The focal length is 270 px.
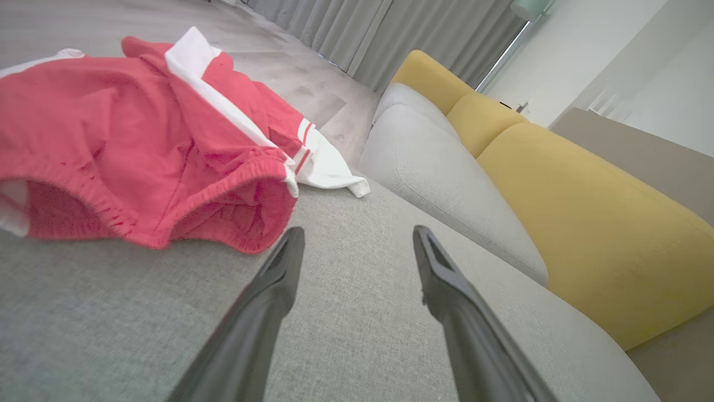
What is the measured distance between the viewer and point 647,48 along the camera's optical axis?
1437 mm

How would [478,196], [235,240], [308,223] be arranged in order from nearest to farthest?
[235,240] < [308,223] < [478,196]

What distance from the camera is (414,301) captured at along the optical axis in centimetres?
26.0

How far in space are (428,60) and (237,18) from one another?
5.912 ft

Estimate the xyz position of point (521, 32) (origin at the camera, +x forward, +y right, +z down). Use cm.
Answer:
(303.4, 188.0, -208.1)

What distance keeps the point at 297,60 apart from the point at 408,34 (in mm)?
1529

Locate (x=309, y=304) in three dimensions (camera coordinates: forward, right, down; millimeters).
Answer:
(200, -35, 67)

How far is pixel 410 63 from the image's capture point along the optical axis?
2.590 m

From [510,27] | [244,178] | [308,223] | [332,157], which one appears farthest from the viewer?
[510,27]

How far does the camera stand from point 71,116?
0.149 meters

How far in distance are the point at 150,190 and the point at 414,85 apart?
2.846m

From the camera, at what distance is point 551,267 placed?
0.810m

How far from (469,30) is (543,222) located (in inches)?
122.78

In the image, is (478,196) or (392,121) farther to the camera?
(392,121)

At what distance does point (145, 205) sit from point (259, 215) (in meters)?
0.072

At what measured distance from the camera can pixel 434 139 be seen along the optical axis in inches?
42.24

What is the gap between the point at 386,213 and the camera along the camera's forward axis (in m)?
0.368

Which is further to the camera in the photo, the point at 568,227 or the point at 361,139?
the point at 361,139

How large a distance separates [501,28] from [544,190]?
3027 millimetres

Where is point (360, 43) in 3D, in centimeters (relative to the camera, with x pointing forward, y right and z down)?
(324.8, 3.2, -204.3)

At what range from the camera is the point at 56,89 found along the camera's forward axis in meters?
0.199

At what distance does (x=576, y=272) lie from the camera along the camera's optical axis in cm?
74.1

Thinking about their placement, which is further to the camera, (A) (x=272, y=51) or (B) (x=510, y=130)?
(A) (x=272, y=51)
